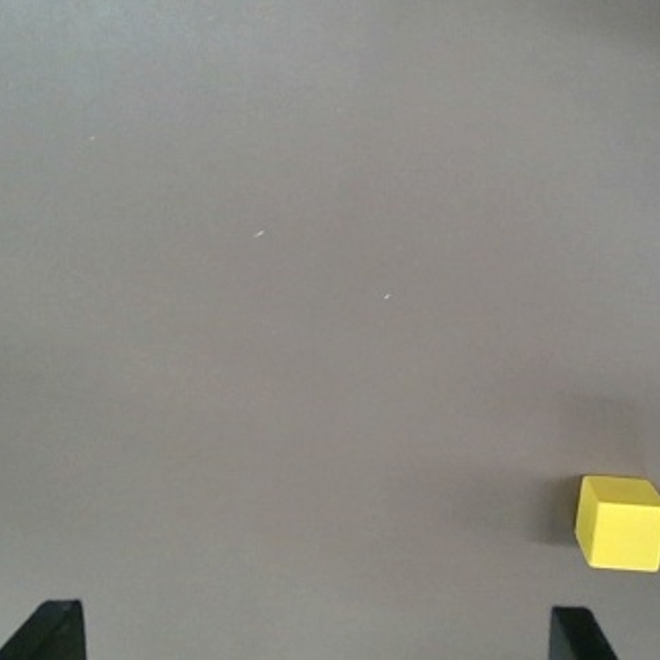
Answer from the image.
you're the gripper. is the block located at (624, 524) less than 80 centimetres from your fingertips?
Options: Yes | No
Yes
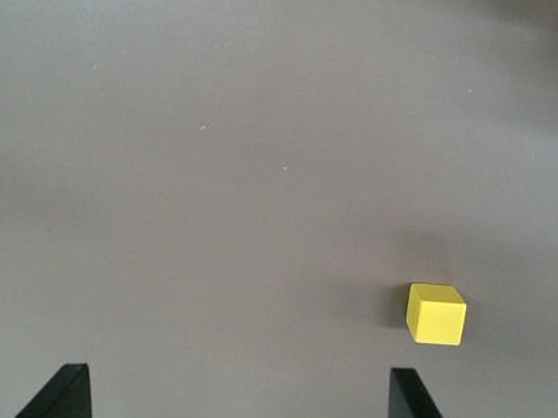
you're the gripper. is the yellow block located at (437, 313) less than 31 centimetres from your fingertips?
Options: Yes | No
No
